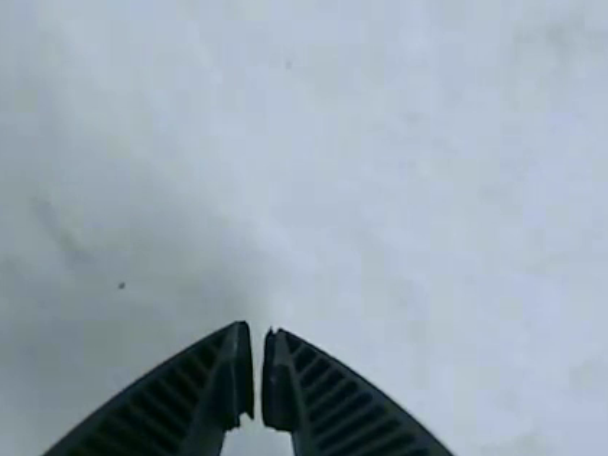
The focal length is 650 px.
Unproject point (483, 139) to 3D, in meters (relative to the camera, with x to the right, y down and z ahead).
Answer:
(0.039, -0.020, 0.148)

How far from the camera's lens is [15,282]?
0.489 feet

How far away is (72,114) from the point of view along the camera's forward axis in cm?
13.9

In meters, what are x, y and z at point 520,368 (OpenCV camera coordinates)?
(0.053, 0.035, 0.166)

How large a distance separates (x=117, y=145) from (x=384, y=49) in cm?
6.1

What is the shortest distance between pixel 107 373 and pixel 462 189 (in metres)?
0.095

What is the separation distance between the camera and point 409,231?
0.153 metres

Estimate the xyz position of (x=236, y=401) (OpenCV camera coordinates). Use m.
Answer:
(-0.012, 0.032, 0.119)

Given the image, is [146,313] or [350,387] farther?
[146,313]

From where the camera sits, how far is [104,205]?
0.145 metres

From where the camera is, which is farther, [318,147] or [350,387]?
[318,147]

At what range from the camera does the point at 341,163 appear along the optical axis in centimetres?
14.7

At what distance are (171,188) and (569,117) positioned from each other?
0.088m

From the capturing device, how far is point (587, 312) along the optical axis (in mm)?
162

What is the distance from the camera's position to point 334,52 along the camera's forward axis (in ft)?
0.456

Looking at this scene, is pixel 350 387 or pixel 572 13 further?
pixel 572 13

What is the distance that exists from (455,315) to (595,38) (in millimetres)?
68

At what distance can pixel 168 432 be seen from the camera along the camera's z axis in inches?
3.90

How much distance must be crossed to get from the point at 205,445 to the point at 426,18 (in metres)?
0.094

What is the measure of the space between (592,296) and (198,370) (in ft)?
0.325

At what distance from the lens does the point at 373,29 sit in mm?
138
